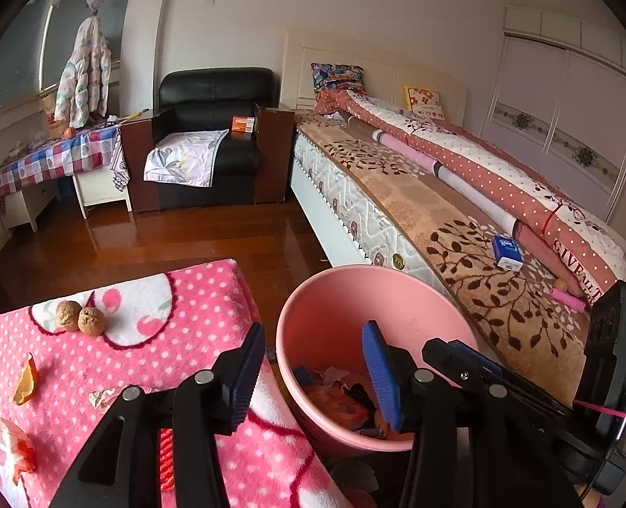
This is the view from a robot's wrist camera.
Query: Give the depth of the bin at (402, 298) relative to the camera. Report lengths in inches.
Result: 13.0 inches.
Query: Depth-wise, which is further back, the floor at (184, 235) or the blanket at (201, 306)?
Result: The floor.
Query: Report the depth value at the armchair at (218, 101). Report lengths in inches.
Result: 55.1 inches.
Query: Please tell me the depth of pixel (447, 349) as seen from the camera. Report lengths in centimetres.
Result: 14.3 centimetres.
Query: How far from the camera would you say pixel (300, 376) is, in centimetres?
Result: 33.5 centimetres.
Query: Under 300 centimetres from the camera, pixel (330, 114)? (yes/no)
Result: Yes.
